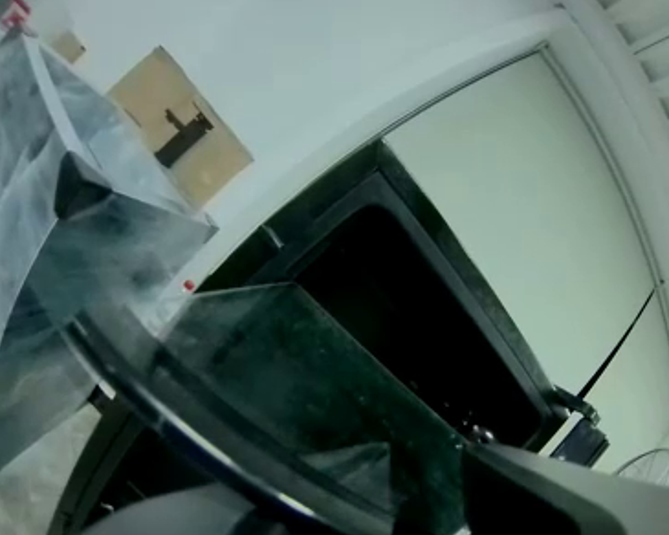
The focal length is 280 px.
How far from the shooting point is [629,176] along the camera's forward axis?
3.266 ft

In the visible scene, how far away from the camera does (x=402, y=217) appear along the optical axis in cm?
20.7

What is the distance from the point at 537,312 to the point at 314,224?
1.299 meters

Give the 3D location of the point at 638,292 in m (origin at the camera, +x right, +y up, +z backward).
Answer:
(1.873, -0.081, -1.053)

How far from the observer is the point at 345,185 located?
20.1 cm

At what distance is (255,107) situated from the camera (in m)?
0.848

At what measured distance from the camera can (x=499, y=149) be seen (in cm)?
104.5

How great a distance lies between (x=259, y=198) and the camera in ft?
2.804

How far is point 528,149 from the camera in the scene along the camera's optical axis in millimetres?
1047

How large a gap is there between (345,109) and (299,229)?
31.19 inches

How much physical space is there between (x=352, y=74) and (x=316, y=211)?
34.90 inches

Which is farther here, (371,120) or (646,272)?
(646,272)

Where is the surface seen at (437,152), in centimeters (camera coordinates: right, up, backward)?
(38.9, 47.8, -104.4)

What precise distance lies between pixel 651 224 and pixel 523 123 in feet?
3.583

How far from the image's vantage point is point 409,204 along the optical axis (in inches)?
8.09

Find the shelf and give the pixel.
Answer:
(292, 382)

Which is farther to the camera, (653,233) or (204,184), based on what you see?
(653,233)
